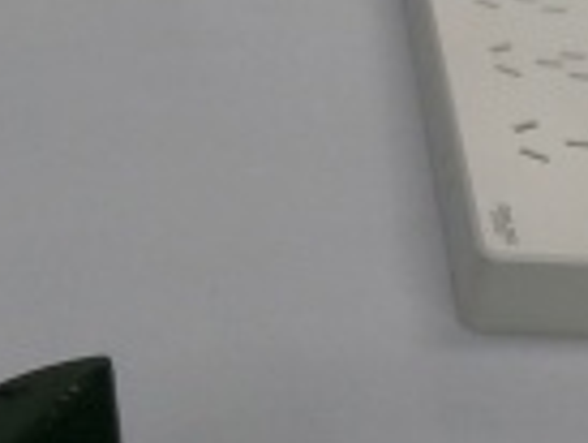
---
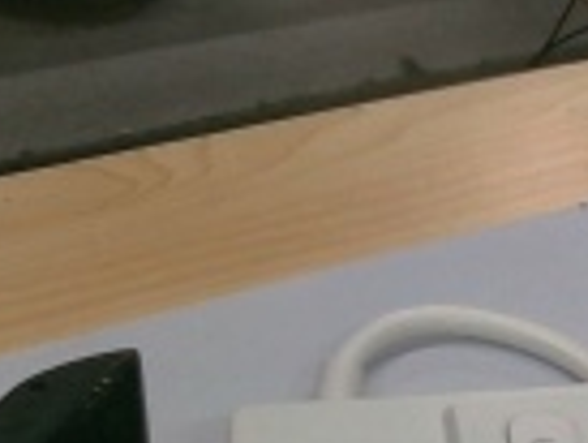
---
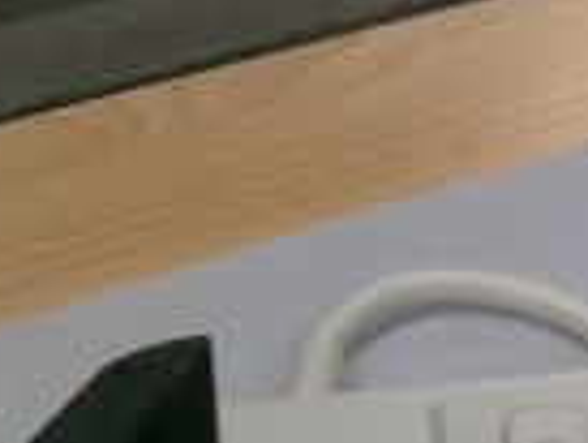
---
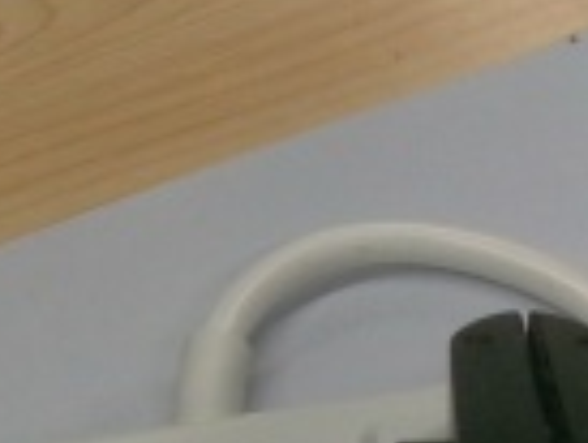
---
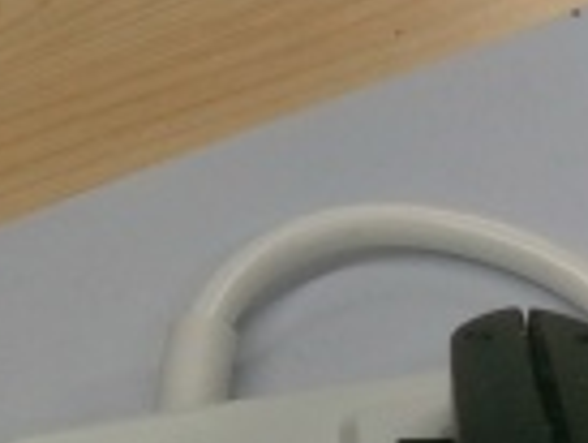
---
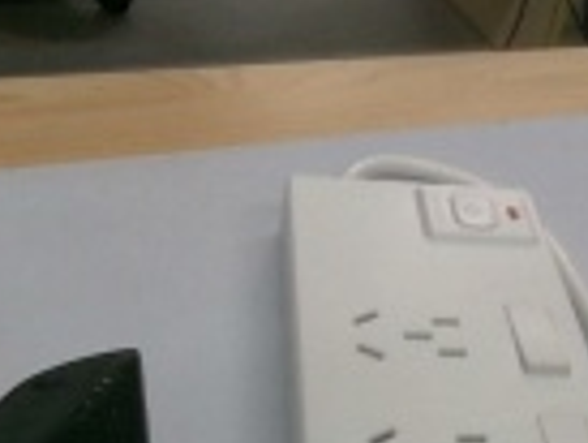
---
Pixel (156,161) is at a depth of 36 cm.
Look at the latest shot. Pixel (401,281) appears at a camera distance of 28 cm.
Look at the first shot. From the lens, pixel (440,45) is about 29 cm away.
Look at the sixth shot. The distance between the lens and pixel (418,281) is 28 cm.
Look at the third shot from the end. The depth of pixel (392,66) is 22 cm.
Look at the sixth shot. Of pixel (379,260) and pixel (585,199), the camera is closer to pixel (379,260).
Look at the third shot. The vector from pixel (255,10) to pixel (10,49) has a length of 35 cm.
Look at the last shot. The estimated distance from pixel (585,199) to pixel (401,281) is 13 cm.
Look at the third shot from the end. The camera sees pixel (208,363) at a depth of 14 cm.
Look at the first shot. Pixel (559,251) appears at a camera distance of 22 cm.
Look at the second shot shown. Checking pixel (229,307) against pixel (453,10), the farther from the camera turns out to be pixel (453,10).
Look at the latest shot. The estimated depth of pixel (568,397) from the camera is 25 cm.
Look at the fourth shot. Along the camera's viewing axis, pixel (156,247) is 17 cm out.
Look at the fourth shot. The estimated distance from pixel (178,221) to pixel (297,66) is 7 cm.
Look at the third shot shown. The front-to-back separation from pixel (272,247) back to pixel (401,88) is 7 cm.
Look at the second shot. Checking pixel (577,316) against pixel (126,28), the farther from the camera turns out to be pixel (126,28).
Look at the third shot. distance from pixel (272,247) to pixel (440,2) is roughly 127 cm
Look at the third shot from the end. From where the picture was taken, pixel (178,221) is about 17 cm away.
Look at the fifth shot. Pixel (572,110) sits 17 cm from the camera.
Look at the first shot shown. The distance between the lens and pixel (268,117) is 30 cm.
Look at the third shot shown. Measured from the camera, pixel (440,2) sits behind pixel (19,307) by 118 cm.
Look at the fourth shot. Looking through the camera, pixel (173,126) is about 21 cm away.
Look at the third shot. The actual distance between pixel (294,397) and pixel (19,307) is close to 10 cm.
